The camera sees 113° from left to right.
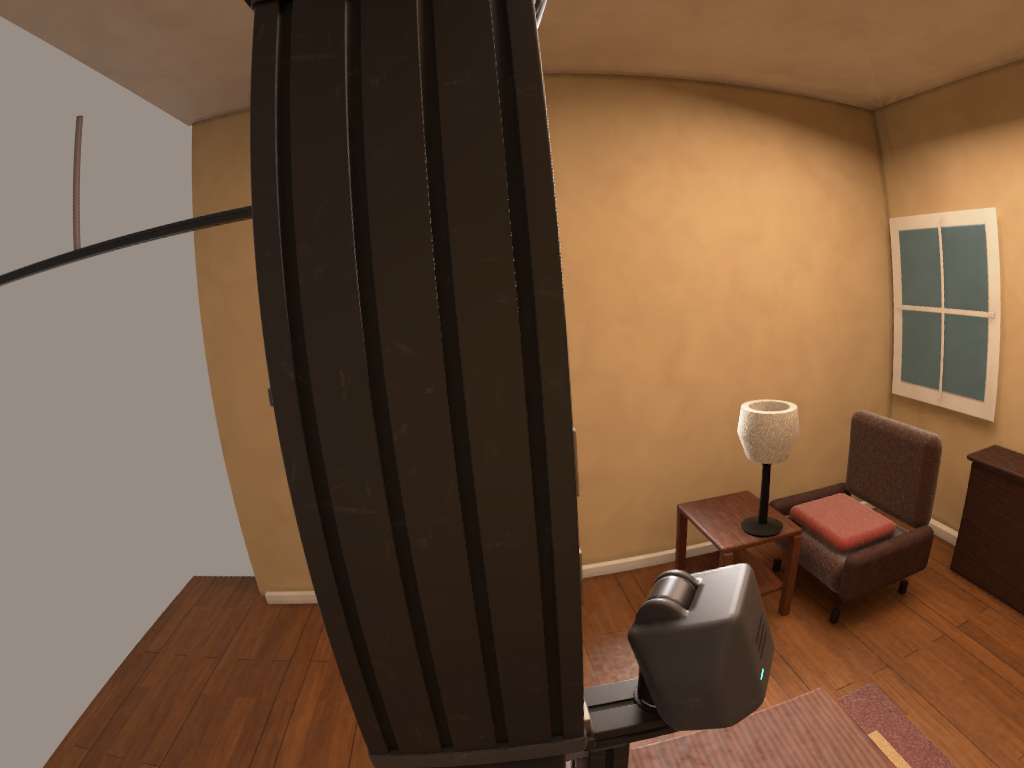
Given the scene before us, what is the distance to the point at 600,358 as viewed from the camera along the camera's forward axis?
11.208 feet

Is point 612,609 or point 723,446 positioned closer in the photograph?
point 612,609

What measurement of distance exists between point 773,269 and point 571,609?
3.825 meters

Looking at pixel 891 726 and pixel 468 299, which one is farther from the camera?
pixel 891 726

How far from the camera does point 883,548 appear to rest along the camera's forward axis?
7.672 ft

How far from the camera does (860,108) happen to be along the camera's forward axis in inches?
129.67

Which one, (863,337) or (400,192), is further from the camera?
(863,337)

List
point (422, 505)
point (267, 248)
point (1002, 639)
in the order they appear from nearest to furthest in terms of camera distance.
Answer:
point (267, 248)
point (422, 505)
point (1002, 639)

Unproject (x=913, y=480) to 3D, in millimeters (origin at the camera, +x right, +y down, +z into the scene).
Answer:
(2488, 598, 2494)

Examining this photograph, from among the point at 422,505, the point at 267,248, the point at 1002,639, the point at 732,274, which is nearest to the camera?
the point at 267,248

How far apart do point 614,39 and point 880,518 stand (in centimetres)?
338.9

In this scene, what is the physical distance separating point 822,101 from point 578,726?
4.631 meters

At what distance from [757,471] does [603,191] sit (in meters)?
2.408

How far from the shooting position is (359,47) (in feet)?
0.714

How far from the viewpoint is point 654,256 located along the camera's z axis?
3337 mm

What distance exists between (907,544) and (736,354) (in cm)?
180.6

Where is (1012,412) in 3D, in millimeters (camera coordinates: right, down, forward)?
(3495, 199, 2402)

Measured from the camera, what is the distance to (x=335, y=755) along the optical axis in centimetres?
197.1

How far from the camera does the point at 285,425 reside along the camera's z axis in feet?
0.795

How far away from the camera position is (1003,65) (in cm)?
184.5

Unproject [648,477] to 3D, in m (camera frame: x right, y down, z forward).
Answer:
(0.984, 0.674, 3.601)

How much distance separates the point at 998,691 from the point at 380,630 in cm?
323.6

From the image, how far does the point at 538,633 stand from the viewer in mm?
275
